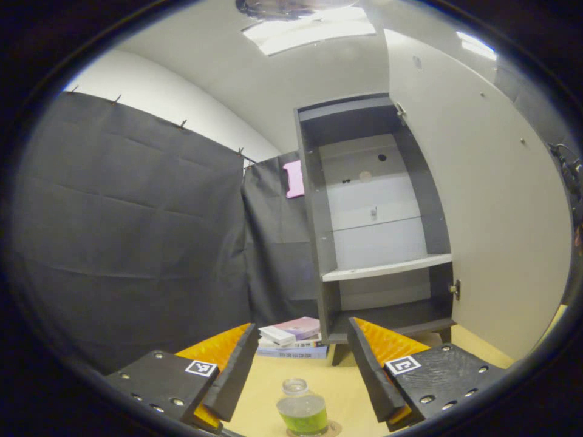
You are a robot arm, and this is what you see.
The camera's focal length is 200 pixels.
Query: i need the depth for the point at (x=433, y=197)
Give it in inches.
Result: 19 inches
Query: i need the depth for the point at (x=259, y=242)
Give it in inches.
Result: 49 inches
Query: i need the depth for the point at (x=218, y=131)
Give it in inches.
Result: 77 inches
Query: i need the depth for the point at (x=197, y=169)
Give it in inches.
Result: 45 inches
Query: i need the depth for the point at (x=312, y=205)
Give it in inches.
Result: 21 inches
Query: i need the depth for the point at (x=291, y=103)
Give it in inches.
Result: 87 inches
